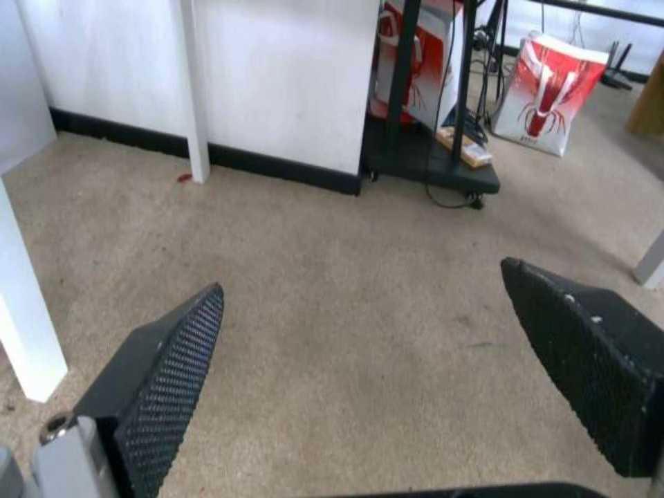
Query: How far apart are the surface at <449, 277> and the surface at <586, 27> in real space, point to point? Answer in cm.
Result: Roughly 253.1 cm in a straight line.
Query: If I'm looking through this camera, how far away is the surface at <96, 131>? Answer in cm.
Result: It's roughly 94.6 cm from the lens.
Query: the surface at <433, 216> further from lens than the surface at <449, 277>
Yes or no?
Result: Yes
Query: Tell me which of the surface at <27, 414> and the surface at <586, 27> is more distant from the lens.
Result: The farther one is the surface at <586, 27>.
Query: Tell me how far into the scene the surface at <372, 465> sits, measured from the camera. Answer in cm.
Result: I'd estimate 48.5 cm.
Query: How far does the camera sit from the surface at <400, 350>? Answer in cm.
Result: That's 62.6 cm.
